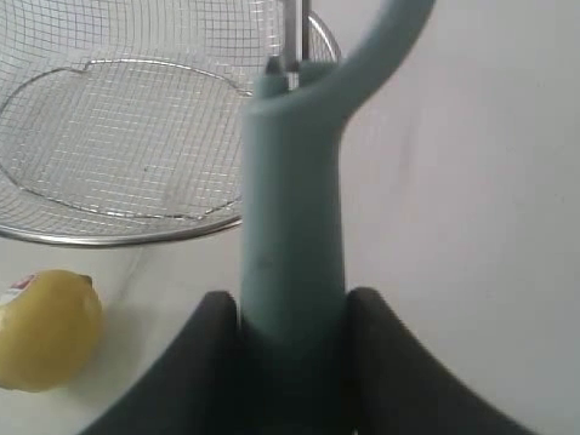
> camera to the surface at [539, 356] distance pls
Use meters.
Around 0.324 meters.
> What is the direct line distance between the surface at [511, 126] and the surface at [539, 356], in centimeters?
About 14.9 centimeters.
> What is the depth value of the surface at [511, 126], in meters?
0.392 meters.
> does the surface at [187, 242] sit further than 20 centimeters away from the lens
yes
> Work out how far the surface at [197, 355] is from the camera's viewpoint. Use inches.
The camera is 3.7 inches from the surface at [197, 355].
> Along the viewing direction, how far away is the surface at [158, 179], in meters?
Maybe 0.404 meters.
